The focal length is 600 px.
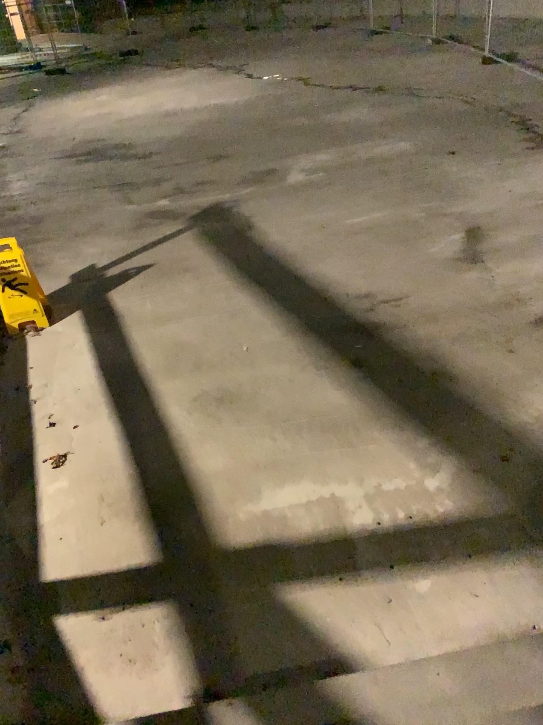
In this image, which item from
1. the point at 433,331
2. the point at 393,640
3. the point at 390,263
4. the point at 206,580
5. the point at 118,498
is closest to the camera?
the point at 393,640

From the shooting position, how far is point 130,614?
237cm

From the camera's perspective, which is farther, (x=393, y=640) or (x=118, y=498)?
(x=118, y=498)

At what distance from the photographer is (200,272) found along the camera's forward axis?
478 centimetres

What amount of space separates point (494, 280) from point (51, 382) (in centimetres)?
304

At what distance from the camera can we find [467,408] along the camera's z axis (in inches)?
124

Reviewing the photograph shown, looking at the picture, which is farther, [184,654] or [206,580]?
[206,580]

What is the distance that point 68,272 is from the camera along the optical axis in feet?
16.4

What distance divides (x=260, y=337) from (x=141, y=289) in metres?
1.23

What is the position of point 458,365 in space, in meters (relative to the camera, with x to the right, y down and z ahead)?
(1.08, 0.06, 3.44)

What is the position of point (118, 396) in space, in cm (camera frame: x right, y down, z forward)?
(-90, 25, 356)

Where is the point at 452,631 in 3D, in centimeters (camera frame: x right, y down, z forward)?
(66, 100, 216)

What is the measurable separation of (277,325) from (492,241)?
193cm

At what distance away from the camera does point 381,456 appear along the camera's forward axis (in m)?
2.94

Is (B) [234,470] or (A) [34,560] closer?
(A) [34,560]

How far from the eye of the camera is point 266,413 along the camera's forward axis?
3.29 m

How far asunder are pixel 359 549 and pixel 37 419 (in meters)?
2.00

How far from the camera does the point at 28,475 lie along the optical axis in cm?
306

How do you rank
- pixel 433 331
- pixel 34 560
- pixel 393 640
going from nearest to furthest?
1. pixel 393 640
2. pixel 34 560
3. pixel 433 331

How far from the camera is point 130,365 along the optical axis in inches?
149

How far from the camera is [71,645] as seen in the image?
2.28 m

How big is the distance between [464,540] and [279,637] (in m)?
0.86

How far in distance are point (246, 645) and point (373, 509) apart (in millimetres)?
816
